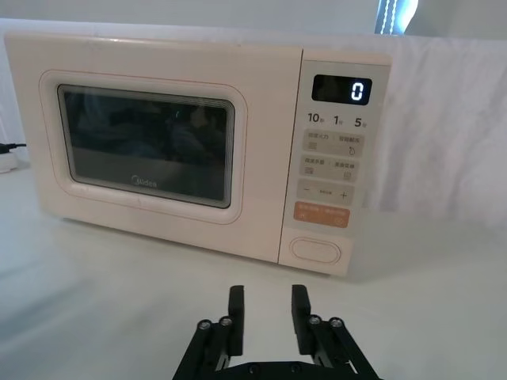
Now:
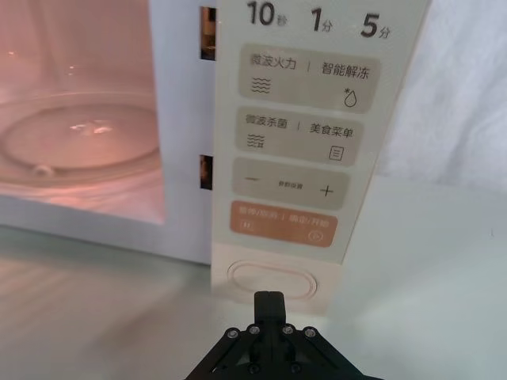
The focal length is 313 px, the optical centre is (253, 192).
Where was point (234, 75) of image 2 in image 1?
[301, 141]
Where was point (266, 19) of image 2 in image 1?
[315, 119]
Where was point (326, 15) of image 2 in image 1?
[340, 118]
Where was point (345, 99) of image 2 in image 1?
[350, 151]
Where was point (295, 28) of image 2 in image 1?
[327, 123]
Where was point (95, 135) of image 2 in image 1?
hidden
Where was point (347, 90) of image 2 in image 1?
[350, 147]
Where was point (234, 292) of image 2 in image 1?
[292, 260]
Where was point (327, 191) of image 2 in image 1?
[344, 195]
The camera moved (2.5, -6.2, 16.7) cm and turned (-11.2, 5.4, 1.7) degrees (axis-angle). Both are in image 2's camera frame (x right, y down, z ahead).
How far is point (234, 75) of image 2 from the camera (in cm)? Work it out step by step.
Match in image 1: (301, 141)
Lens distortion: small
With the camera's turn undone = (301, 141) rotated by (11.2, -5.4, -1.7) degrees = (270, 75)
Shift in x = 270 - 234 = 36 px
Pixels from centre = 270 - 253 = 17 px
Depth = (focal length * move right - pixels from centre * move ahead) / shift = (313 * 2.5 - 17 * 16.7) / 36 = (782.5 - 283.9) / 36 = 498.6 / 36 = 13.9 cm
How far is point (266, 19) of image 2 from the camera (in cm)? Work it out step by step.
Match in image 1: (315, 119)
Lens distortion: small
With the camera's turn undone = (315, 119) rotated by (11.2, -5.4, -1.7) degrees = (285, 51)
Shift in y = 51 - 19 = 32 px
Pixels from centre = 51 - 192 = -141 px
Depth = (focal length * move down - pixels from centre * move ahead) / shift = (313 * (-6.2) - (-141) * 16.7) / 32 = (-1940.6 - (-2354.7)) / 32 = 414.1 / 32 = 12.9 cm
